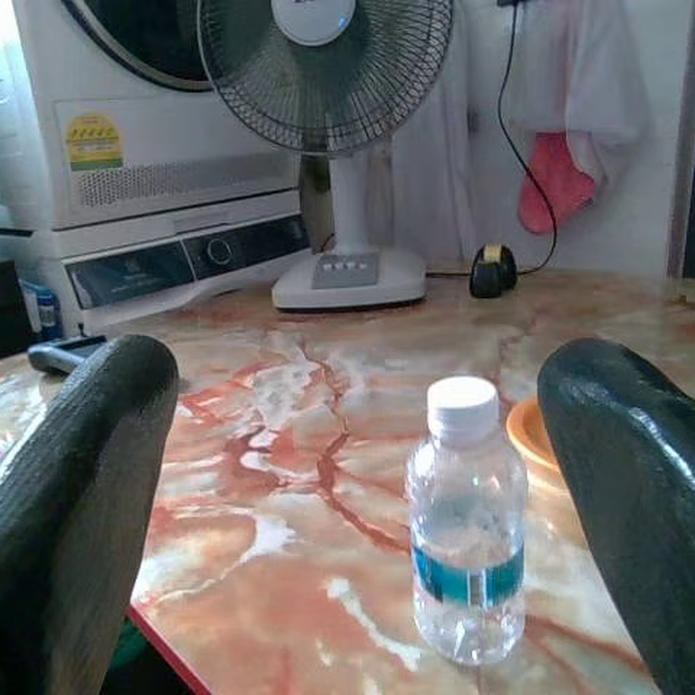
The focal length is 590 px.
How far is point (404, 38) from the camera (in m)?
0.778
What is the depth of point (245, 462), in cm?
47.0
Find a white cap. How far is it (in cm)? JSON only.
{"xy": [462, 401], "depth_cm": 23.7}
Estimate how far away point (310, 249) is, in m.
1.322
